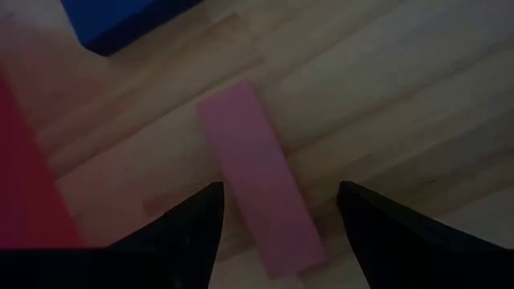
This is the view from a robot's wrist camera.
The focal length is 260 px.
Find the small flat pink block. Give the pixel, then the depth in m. (257, 201), 0.10m
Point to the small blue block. (121, 20)
